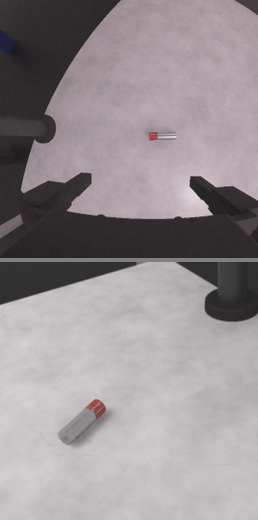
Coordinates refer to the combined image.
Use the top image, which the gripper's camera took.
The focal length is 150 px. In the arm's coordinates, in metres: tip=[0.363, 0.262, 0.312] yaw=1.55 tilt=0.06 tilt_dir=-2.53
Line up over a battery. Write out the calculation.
Battery: at (162, 136)
Spot straight below the gripper: (144, 156)
Error right in the picture ≈ 0.045 m
Error up in the picture ≈ 0.055 m
Picture right, in the arm's axes = (cos(yaw), sin(yaw)) = (cos(1.55), sin(1.55)) = (0.021, 1.000)
Picture up, in the arm's axes = (-sin(yaw), cos(yaw)) = (-1.000, 0.021)
Move = error right × picture right + error up × picture up = 0.045 × (0.021, 1.000) + 0.055 × (-1.000, 0.021) = (-0.054, 0.046) m
Goal = tip + move = (0.363, 0.262) + (-0.054, 0.046) = (0.309, 0.308) m
Distance to move = √((-0.054)² + 0.046²) = 0.071 m
Lined up before the move (within 0.02 m)? 0.071 ≥ 0.02, so no
